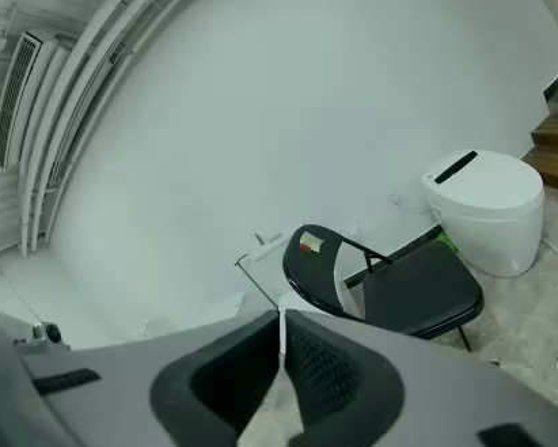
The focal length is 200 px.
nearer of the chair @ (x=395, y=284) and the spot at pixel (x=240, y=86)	The chair @ (x=395, y=284).
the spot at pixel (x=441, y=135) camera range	1.1 metres.
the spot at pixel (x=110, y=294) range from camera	2.2 metres.
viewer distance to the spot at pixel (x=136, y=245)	1.8 metres.
